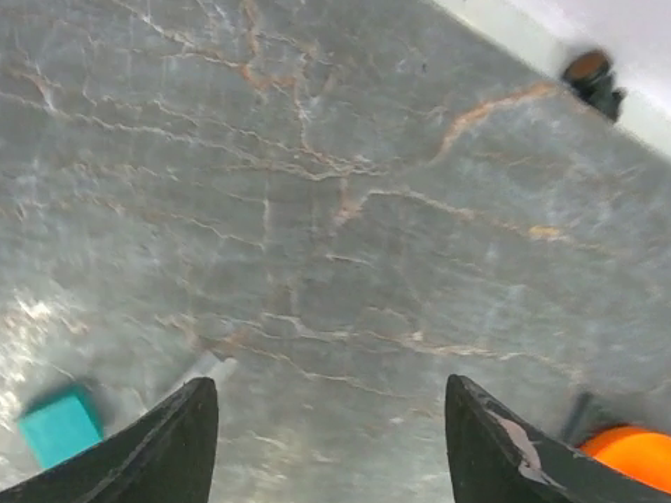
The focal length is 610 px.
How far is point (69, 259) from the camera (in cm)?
25.7
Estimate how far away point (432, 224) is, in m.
0.308
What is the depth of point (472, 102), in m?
0.307
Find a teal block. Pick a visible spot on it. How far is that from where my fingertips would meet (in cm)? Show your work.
Where the fingertips would meet: at (329, 388), depth: about 14.9 cm
Teal block: at (62, 426), depth: about 24.1 cm
Forward = object depth - fingertip depth = 24.1 - 14.9 = 9.2 cm
Right of the fingertips: about -10.8 cm
Down from the fingertips: about 2.7 cm
Straight-line distance = sqrt(forward^2 + right^2 + down^2) = sqrt(9.2^2 + (-10.8)^2 + 2.7^2) = 14.4 cm
